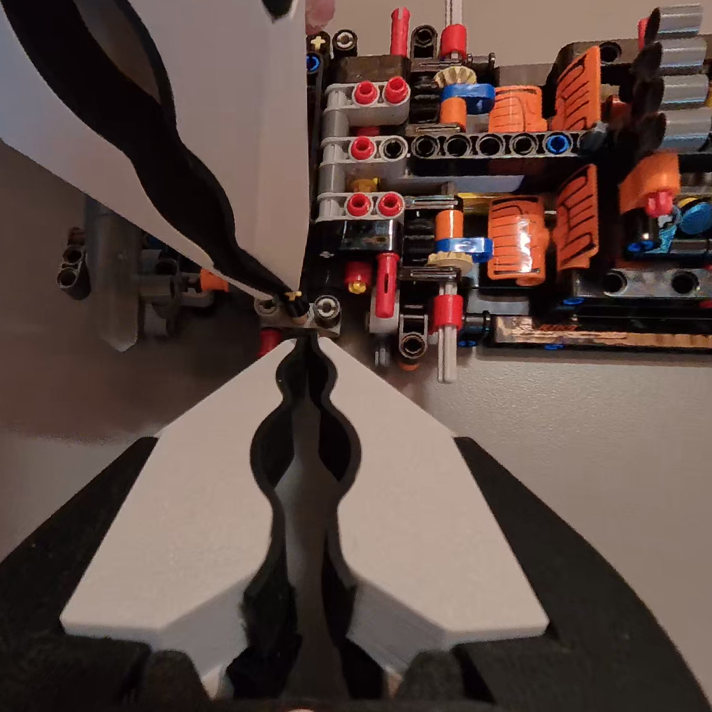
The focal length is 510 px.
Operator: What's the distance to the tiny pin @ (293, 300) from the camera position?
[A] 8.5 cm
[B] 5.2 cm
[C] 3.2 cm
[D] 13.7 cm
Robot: [D] 13.7 cm
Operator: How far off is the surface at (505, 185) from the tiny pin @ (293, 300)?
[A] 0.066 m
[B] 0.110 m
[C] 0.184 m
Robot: [A] 0.066 m
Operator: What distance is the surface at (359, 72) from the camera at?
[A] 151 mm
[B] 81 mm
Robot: [A] 151 mm
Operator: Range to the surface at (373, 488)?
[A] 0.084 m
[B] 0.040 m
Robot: [A] 0.084 m
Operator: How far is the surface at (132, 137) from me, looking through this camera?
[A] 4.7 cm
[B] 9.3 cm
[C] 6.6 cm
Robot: [B] 9.3 cm
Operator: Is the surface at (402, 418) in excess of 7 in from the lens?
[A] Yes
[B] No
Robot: [B] No
